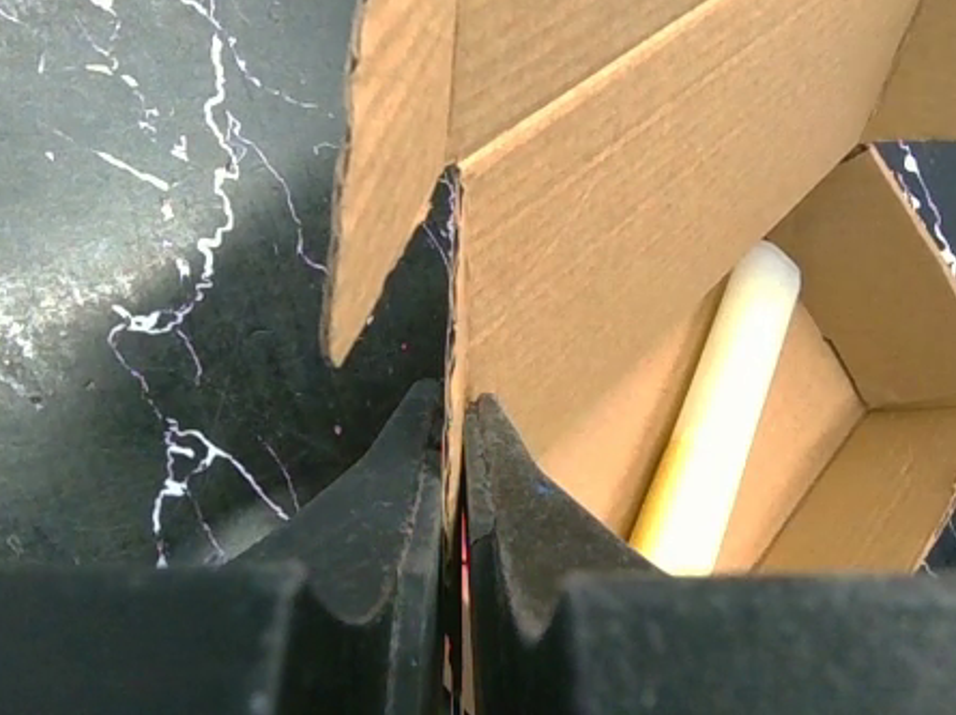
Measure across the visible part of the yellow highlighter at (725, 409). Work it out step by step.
Physical span ≈ 2.1 cm
Edges: (687, 397), (756, 420)
Span in the image = √((756 − 687)² + (420 − 397)²) = 73 px
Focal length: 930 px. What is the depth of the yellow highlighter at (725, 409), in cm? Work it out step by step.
Depth = focal length × physical span ÷ span in the image = 930 × 2.1 ÷ 73 = 26.8 cm
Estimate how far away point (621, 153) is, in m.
0.147
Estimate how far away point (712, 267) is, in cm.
21.6
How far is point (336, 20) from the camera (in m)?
0.253
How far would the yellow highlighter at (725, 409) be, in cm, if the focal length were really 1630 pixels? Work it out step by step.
Depth = focal length × physical span ÷ span in the image = 1630 × 2.1 ÷ 73 = 46.9 cm
